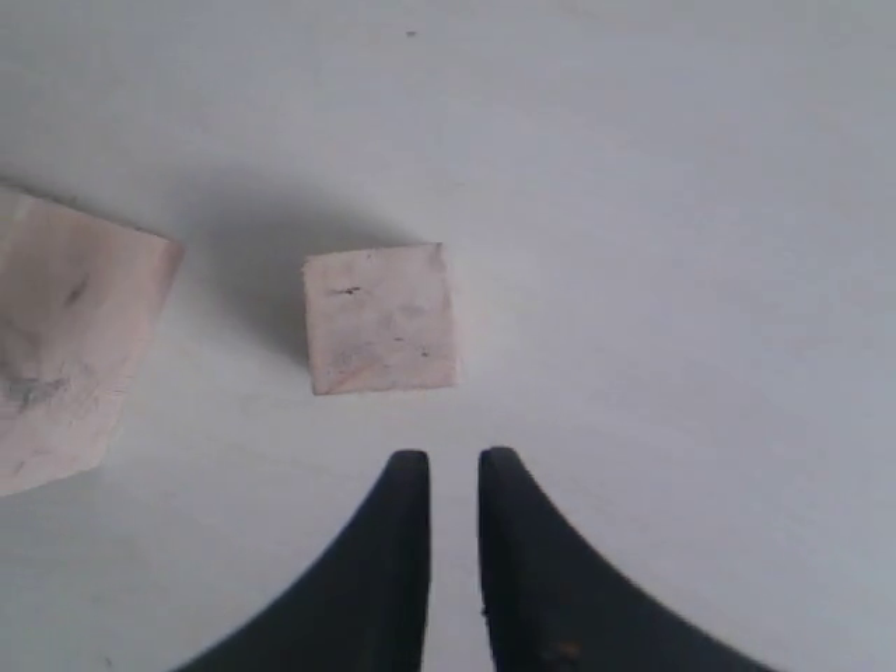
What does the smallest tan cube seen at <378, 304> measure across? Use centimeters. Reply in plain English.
Roughly 3.9 centimetres.
